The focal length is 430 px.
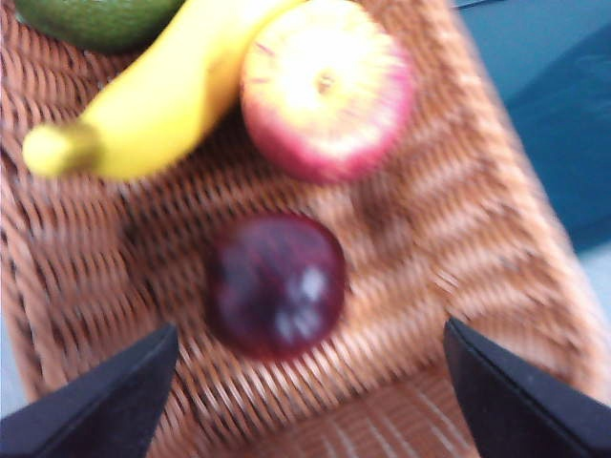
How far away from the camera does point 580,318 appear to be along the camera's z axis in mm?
162

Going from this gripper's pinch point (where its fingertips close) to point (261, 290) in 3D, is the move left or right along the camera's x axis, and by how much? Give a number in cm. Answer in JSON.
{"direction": "left", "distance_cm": 1.9}

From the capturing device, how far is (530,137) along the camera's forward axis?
24.4cm

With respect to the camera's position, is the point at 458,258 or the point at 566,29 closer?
the point at 458,258

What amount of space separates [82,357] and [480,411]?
0.131 metres

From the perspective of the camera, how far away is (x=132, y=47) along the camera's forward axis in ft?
0.653

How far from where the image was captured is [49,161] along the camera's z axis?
12.9cm

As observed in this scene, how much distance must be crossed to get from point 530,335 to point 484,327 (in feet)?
0.074

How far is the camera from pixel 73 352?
0.492ft

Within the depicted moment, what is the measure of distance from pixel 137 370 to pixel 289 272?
0.209ft

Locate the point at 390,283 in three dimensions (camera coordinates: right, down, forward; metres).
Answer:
(0.039, 0.027, 0.214)

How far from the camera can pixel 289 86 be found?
6.32 inches

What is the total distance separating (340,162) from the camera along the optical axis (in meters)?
0.164

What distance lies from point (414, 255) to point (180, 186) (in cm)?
12.1

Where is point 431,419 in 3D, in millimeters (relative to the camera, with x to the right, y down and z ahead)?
(49, 78, 179)

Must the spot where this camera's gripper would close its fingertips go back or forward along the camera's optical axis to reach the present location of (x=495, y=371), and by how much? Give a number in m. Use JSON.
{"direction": "back", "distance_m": 0.031}

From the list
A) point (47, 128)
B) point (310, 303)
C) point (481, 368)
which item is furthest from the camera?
point (310, 303)

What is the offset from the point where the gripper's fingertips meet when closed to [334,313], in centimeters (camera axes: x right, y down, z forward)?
(0.7, 0.1, 3.6)

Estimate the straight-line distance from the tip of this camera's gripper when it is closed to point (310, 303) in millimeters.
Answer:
29

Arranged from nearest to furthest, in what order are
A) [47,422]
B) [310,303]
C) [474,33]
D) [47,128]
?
1. [47,422]
2. [47,128]
3. [310,303]
4. [474,33]

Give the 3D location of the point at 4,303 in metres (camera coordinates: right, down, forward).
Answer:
(-0.102, 0.025, 0.143)

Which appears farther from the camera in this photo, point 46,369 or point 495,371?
point 46,369

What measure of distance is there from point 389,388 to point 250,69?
154 mm

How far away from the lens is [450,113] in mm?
185

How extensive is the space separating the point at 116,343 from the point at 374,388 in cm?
11.6

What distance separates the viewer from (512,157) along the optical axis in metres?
0.173

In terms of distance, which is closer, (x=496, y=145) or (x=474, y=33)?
(x=496, y=145)
